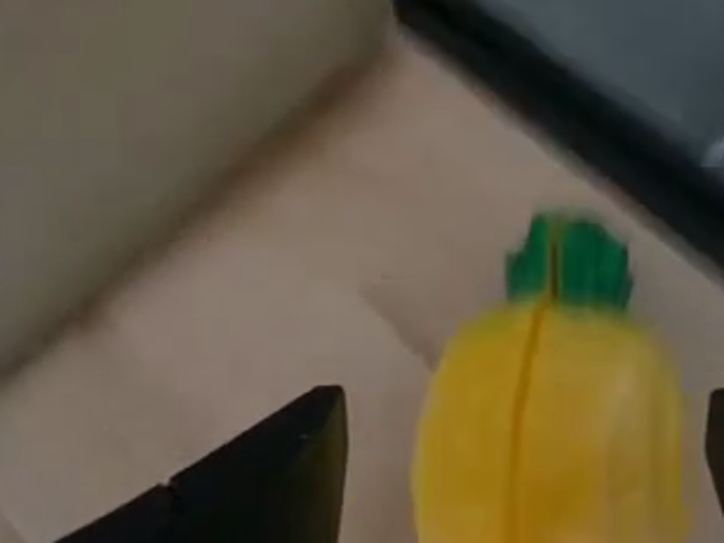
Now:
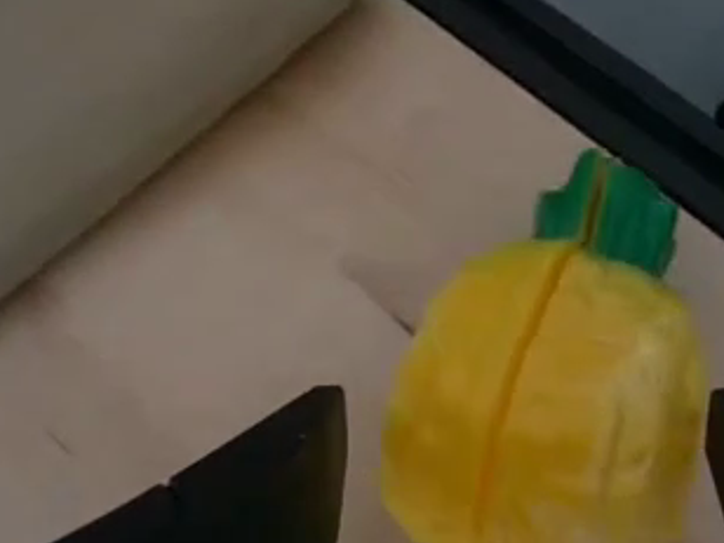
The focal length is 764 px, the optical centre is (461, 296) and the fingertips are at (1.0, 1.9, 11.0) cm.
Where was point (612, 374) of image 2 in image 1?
[600, 410]
